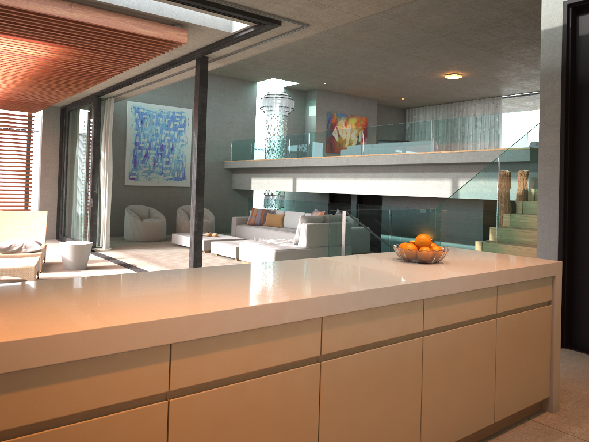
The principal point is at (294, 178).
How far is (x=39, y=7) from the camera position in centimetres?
441

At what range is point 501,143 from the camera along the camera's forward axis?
25.6ft

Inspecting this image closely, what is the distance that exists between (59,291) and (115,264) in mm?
6719

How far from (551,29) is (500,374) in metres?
3.17

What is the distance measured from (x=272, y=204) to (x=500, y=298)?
1095 centimetres

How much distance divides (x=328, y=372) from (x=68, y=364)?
3.18 feet

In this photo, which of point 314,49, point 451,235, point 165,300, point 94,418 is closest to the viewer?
point 94,418

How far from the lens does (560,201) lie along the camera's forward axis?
4.36 m

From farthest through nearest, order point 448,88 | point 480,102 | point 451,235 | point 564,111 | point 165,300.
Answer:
point 480,102 → point 448,88 → point 451,235 → point 564,111 → point 165,300

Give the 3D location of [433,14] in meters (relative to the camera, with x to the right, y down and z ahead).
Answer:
(2.36, -2.78, 8.60)

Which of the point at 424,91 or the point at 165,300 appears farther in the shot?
the point at 424,91

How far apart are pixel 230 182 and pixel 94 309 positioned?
1262cm

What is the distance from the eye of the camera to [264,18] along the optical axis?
16.2ft

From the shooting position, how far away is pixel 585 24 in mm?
4385

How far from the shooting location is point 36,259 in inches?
262

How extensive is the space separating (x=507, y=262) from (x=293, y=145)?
9114 millimetres

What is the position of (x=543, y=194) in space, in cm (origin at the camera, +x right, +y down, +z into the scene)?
(219, 15, 448)

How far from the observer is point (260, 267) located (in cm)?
253

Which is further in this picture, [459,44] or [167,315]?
[459,44]

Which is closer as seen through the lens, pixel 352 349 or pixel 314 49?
pixel 352 349

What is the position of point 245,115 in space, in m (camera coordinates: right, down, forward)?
(-1.38, -1.79, 14.47)

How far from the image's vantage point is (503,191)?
662 cm

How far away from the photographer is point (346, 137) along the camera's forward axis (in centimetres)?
1051
